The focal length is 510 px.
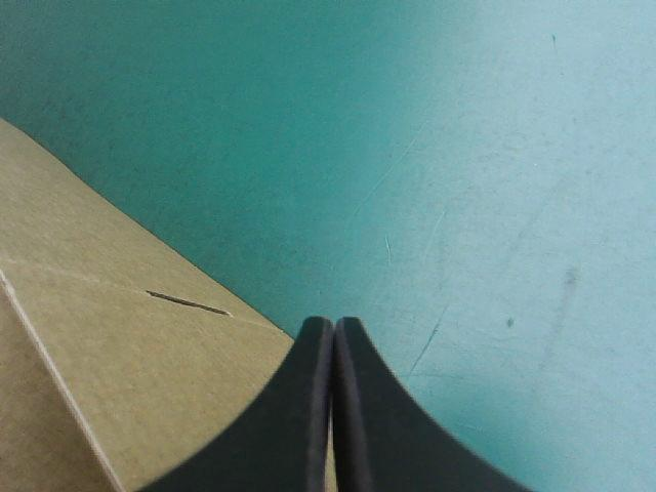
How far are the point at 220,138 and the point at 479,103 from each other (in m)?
0.154

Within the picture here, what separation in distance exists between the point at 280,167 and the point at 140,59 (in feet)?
0.453

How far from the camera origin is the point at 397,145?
28.3 cm

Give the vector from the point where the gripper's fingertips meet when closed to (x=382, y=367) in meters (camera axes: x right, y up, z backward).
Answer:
(0.009, 0.005, 0.027)

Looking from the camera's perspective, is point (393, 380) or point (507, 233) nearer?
point (393, 380)

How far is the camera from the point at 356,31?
310 millimetres

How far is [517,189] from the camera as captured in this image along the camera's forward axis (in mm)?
258

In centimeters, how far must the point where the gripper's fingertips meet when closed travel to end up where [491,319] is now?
14.5

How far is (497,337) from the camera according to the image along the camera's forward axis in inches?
9.50

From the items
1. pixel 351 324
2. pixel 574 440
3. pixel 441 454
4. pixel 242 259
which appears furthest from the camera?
pixel 242 259

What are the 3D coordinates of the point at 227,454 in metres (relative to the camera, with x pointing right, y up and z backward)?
(-0.013, -0.030, -0.067)

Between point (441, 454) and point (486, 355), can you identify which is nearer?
point (441, 454)

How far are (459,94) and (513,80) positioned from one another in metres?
0.028

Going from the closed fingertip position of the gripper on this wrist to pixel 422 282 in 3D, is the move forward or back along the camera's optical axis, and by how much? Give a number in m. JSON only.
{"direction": "forward", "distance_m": 0.135}

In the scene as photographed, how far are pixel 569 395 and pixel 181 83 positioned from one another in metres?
0.286

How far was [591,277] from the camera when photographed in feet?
0.779

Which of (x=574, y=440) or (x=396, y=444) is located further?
(x=574, y=440)

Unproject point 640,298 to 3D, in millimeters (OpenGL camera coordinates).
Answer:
(141, -34, -230)

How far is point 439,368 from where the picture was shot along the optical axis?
0.244 m

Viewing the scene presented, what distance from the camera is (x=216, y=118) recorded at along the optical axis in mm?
321

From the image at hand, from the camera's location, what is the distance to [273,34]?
0.327 meters

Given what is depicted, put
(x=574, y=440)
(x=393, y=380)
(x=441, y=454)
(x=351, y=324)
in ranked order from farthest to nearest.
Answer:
(x=574, y=440) → (x=351, y=324) → (x=393, y=380) → (x=441, y=454)

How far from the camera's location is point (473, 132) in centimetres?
27.2

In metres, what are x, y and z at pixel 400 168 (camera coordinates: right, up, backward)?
(0.040, 0.029, -0.278)

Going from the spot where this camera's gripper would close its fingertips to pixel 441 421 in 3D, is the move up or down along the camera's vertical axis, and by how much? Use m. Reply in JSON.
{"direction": "down", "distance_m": 0.061}

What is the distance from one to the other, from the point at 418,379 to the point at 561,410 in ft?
0.206

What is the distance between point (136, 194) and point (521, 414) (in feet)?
0.819
